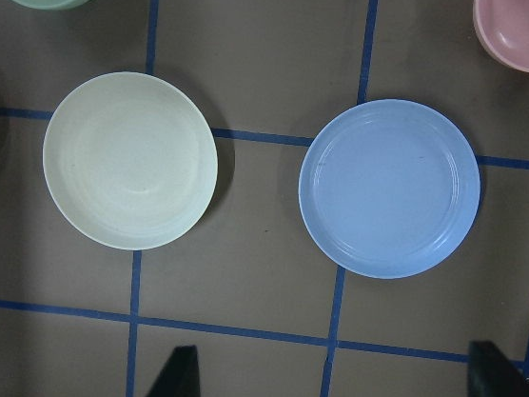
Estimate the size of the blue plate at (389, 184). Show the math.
True size ≈ 20.2 cm
Edge pixels: (299, 188), (479, 188)
Size in the image = 479 - 299 = 180 px
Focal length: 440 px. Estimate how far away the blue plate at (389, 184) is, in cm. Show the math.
Distance = focal length · true size / size in the image = 440 · 20.2 / 180 = 49.4 cm
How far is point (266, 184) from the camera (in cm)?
51.8
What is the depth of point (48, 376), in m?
0.562
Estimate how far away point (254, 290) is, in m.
0.536
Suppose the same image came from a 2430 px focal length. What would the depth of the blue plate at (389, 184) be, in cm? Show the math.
Distance = focal length · true size / size in the image = 2430 · 20.2 / 180 = 272.7 cm
